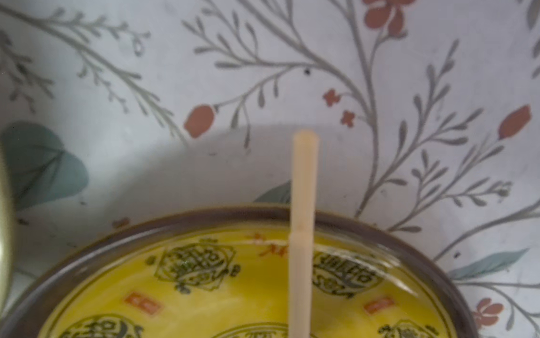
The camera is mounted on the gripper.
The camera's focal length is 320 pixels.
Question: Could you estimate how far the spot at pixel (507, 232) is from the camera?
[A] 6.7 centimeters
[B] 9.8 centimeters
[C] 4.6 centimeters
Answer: B

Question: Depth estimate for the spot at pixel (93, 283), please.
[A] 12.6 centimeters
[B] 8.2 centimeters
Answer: B

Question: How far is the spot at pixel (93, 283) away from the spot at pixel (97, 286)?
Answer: 0.2 centimeters.

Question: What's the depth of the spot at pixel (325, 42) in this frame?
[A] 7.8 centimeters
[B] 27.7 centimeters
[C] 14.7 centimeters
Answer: A

